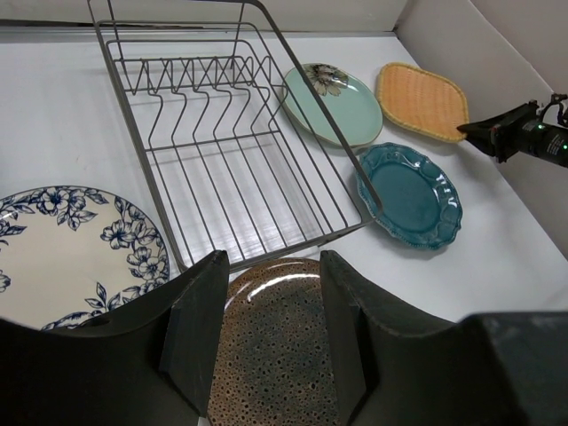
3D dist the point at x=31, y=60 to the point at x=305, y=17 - 515 mm
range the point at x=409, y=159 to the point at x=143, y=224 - 458 mm
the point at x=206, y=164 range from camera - 494 mm
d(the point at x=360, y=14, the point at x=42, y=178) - 739 mm
